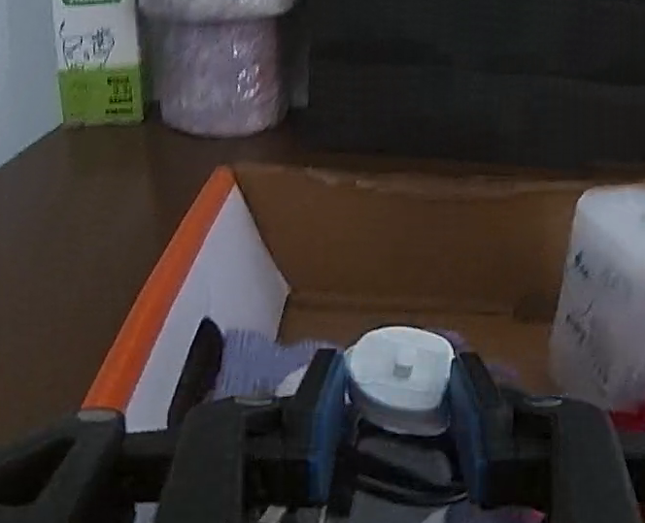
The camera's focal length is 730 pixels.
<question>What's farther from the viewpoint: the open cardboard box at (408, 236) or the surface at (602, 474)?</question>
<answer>The open cardboard box at (408, 236)</answer>
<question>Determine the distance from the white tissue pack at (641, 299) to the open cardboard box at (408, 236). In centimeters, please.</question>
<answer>12.5 centimeters</answer>
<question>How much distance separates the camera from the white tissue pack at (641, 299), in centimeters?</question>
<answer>22.1 centimeters</answer>
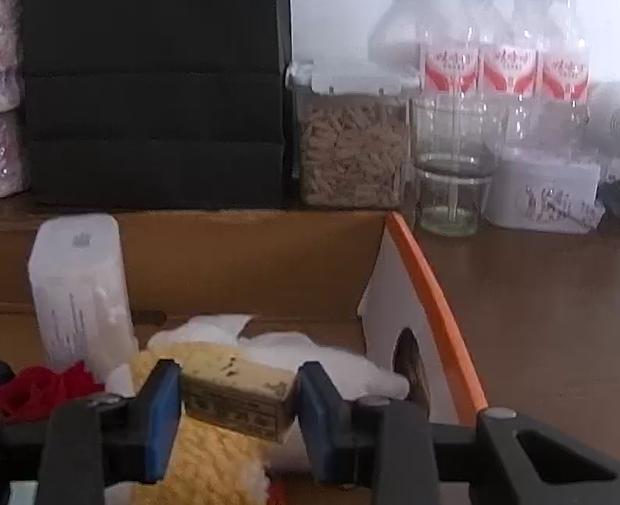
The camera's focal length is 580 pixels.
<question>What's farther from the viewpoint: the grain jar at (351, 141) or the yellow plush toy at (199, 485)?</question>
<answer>The grain jar</answer>
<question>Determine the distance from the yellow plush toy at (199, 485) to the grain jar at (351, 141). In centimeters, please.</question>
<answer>39.1 centimeters</answer>
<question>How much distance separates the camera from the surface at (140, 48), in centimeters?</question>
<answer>48.6 centimeters</answer>
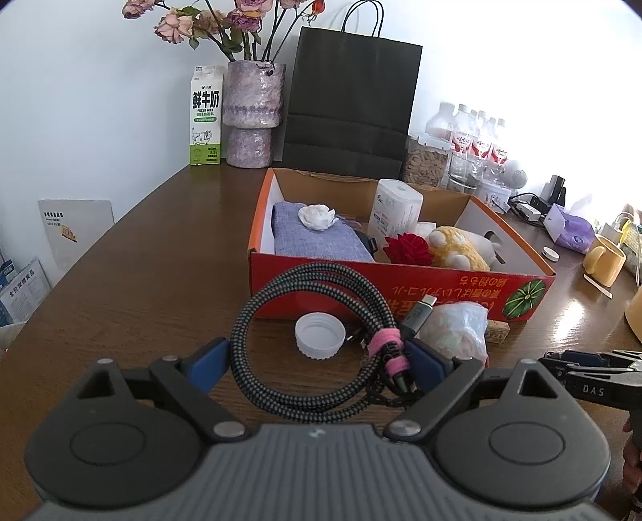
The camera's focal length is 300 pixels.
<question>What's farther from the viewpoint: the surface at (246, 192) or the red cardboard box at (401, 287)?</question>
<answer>The surface at (246, 192)</answer>
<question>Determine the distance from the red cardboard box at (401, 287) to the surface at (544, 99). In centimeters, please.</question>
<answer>81.5 centimeters</answer>
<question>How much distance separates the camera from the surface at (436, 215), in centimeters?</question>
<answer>46.2 centimeters</answer>
